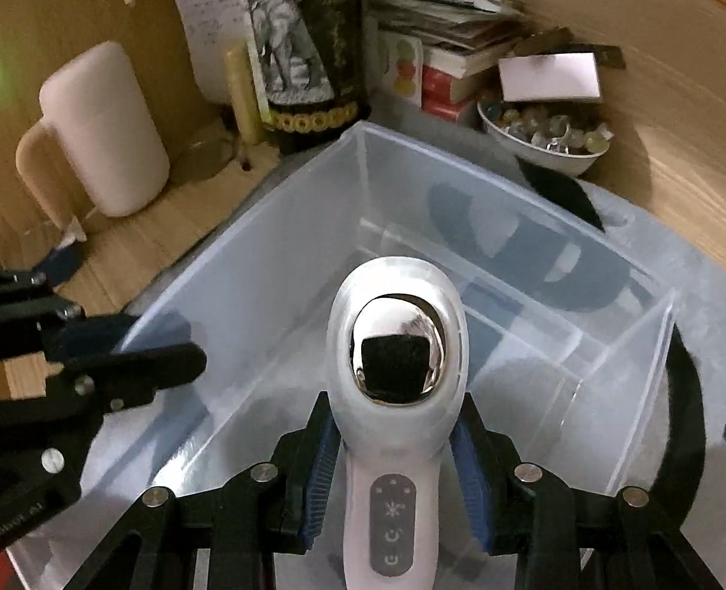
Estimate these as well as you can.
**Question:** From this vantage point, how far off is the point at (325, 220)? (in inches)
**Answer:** 7.0 inches

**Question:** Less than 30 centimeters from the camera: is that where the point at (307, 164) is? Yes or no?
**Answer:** Yes

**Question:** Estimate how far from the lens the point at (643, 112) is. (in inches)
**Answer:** 8.3 inches

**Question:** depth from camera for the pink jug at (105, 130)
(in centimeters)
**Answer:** 21.3 centimeters

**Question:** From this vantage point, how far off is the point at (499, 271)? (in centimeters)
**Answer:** 17.4 centimeters

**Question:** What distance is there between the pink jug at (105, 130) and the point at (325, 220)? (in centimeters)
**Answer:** 21.0 centimeters

